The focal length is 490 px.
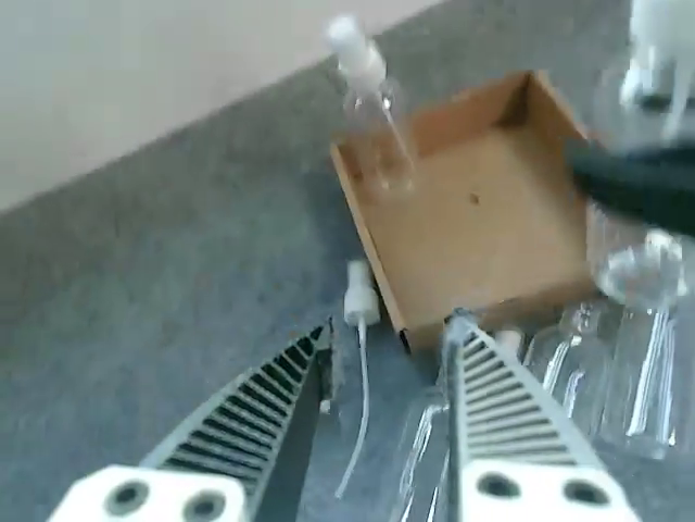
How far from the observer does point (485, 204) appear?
338 mm

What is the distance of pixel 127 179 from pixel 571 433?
427mm

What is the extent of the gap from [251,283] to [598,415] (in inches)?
9.09

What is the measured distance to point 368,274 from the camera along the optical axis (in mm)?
319

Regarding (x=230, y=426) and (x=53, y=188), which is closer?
(x=230, y=426)

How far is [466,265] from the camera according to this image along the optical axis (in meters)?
0.319

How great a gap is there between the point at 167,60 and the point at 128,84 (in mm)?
38

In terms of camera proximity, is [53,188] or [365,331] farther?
[53,188]

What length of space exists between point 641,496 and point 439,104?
258 mm

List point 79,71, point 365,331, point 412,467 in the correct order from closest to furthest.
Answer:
1. point 412,467
2. point 365,331
3. point 79,71

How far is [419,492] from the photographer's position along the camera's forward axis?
0.864 ft

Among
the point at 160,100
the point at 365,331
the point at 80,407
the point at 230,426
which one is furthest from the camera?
the point at 160,100

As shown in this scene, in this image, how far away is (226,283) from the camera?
1.168 ft

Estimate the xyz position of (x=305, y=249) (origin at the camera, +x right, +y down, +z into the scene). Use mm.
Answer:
(-30, -8, 355)

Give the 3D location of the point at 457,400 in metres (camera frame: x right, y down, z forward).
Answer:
(0.022, 0.028, 0.099)

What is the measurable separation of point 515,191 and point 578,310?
9.1 cm

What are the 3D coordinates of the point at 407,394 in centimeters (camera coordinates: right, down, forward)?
(3.6, 7.9, 29.0)

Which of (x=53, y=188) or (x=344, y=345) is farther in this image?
(x=53, y=188)

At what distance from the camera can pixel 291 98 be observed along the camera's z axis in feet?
1.425

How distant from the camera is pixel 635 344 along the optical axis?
27.6 centimetres

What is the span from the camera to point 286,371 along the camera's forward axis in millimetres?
113

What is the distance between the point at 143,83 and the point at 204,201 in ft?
0.376

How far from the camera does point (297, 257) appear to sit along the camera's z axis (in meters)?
0.353
